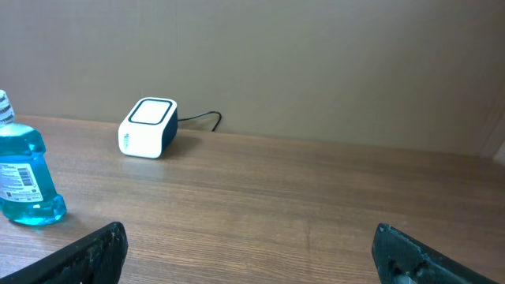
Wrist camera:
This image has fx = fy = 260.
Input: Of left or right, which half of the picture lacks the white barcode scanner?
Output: right
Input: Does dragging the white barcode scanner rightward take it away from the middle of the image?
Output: no
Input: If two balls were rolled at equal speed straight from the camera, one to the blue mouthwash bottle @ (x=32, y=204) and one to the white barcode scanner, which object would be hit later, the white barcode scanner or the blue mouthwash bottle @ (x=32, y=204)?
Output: the white barcode scanner
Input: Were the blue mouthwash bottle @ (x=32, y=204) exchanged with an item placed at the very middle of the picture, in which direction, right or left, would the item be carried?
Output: left
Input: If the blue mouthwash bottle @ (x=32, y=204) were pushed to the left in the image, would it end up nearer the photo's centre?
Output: no
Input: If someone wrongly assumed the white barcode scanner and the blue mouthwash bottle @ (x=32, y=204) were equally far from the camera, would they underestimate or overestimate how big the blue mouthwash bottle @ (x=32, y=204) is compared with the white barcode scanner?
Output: overestimate
